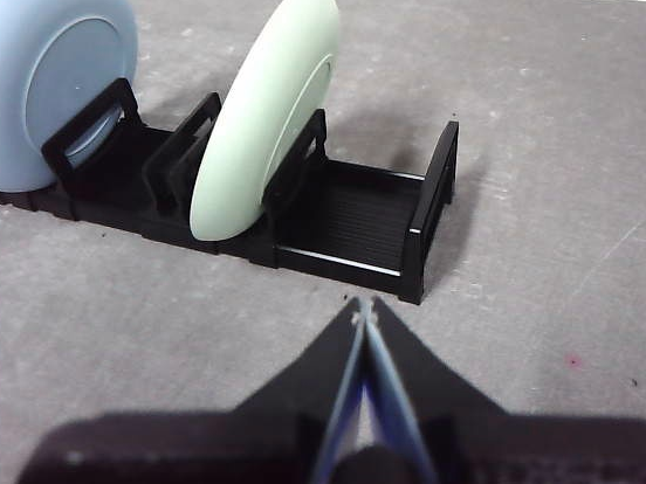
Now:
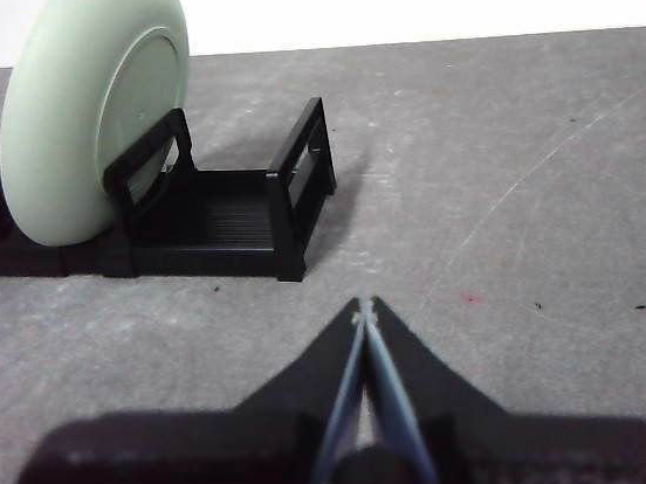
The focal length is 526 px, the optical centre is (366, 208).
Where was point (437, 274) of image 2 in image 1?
[544, 325]
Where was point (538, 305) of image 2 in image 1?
[634, 382]
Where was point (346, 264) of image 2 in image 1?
[461, 295]
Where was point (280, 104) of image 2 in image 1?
[400, 66]
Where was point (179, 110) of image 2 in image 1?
[321, 110]
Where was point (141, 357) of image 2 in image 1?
[286, 357]
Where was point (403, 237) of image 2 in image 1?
[515, 273]
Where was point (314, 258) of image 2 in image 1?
[431, 281]
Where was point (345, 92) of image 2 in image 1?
[468, 61]
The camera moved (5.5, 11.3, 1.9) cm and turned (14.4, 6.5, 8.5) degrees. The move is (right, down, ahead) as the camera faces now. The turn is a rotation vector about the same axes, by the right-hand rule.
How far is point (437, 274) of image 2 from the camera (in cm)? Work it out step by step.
Match in image 1: (544, 325)
Lens distortion: small
With the camera's turn undone = (544, 325) rotated by (-14.4, -6.5, -8.5) degrees = (518, 442)
Disparity in y = 442 - 274 = 168 px
Pixels from centre = 442 - 208 = 234 px
Depth = (focal length * move down - pixels from centre * move ahead) / disparity = (526 * 11.3 - 234 * 1.9) / 168 = (5943.8 - 444.6) / 168 = 5499.2 / 168 = 32.7 cm
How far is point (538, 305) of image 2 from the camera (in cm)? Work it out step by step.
Match in image 1: (634, 382)
Lens distortion: small
With the camera's turn undone = (634, 382) rotated by (-14.4, -6.5, -8.5) degrees = (621, 488)
Disparity in y = 488 - 305 = 183 px
Pixels from centre = 488 - 208 = 280 px
Depth = (focal length * move down - pixels from centre * move ahead) / disparity = (526 * 11.3 - 280 * 1.9) / 183 = (5943.8 - 532) / 183 = 5411.8 / 183 = 29.6 cm
